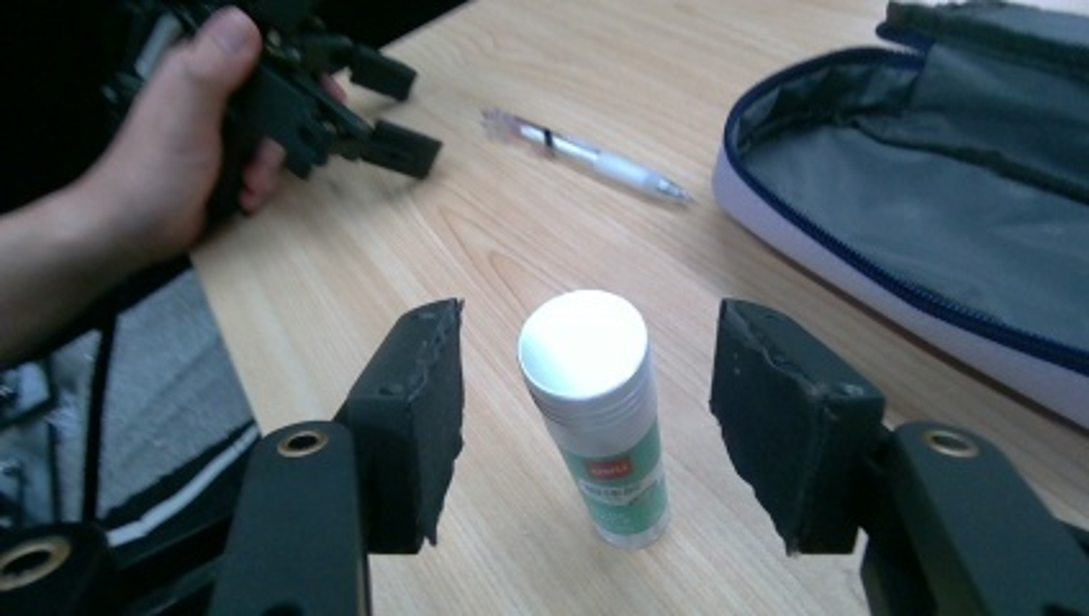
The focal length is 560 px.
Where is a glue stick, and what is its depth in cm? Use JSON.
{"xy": [592, 414], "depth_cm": 9.5}
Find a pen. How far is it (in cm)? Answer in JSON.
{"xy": [584, 155], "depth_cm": 28.7}
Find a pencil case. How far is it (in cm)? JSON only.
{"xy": [928, 193], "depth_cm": 22.1}
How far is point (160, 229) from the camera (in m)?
0.294
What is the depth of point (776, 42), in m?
0.327
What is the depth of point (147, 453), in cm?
110.7
